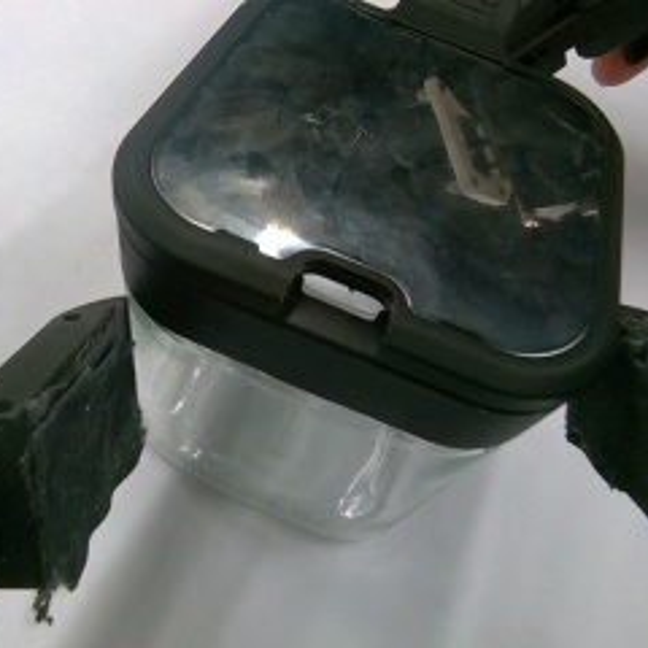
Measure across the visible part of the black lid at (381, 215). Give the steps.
Actual span ≈ 7.3 cm
Opposite edges: (144, 121), (613, 308)
Span in pixels = √((613 - 144)² + (308 - 121)²) = 505 px
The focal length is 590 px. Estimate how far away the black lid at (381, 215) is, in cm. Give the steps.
Depth = focal length · actual span / span in pixels = 590 · 7.3 / 505 = 8.5 cm
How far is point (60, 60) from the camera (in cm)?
22.1
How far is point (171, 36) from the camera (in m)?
0.24
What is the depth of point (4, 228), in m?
0.17
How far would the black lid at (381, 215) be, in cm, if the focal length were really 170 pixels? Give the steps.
Depth = focal length · actual span / span in pixels = 170 · 7.3 / 505 = 2.5 cm
